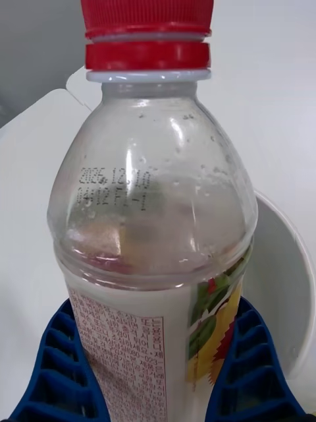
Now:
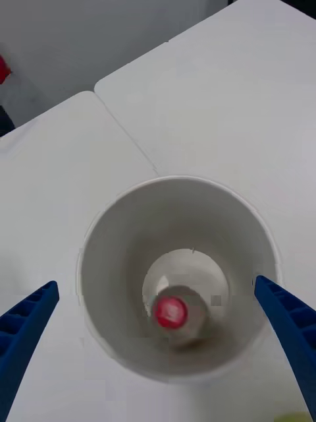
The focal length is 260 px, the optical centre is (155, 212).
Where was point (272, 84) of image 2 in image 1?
[254, 62]
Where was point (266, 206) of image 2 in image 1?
[268, 194]
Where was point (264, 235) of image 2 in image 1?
[286, 235]
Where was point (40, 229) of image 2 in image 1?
[24, 252]
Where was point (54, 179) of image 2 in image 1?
[33, 194]
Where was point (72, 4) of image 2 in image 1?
out of view
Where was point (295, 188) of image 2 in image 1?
[296, 171]
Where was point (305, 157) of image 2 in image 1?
[301, 136]
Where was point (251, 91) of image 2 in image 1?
[233, 72]
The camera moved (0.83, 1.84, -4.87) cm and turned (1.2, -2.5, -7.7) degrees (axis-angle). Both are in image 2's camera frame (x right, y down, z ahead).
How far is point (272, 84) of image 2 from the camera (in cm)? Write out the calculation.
Match in image 1: (254, 62)
Lens distortion: too large to triangulate
Depth ≈ 63.0 cm
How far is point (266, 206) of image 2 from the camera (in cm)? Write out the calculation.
Match in image 1: (268, 194)
Lens distortion: small
With the camera's turn undone = (268, 194) rotated by (-1.2, 2.5, 7.7) degrees = (283, 216)
Shift in x = 283 - 266 = 17 px
Pixels from centre = 283 - 155 = 128 px
Depth = (focal length × move right - pixels from centre × move ahead) / shift = (260 × 0.83 - 128 × (-4.87)) / 17 = (215.8 - (-623.36)) / 17 = 839.16 / 17 = 49.4 cm
